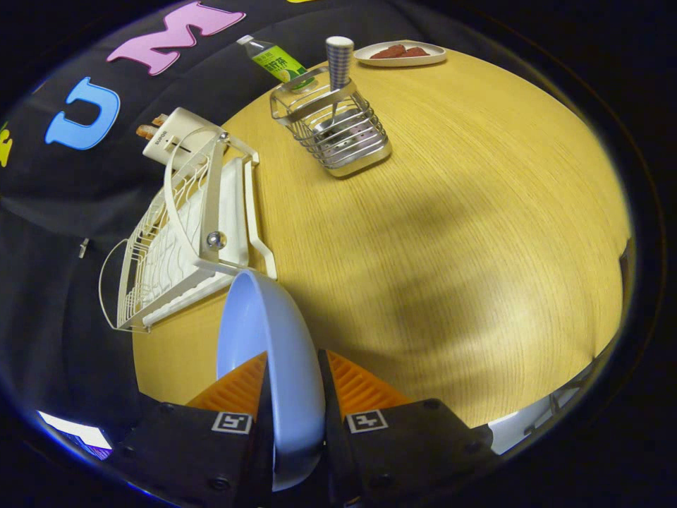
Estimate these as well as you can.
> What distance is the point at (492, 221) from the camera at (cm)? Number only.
13.7
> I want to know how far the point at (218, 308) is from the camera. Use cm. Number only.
24.9
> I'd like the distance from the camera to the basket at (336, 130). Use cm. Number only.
16.1
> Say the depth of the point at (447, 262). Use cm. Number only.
14.9
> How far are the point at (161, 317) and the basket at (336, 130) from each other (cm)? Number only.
42.0
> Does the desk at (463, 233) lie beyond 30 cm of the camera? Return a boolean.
False
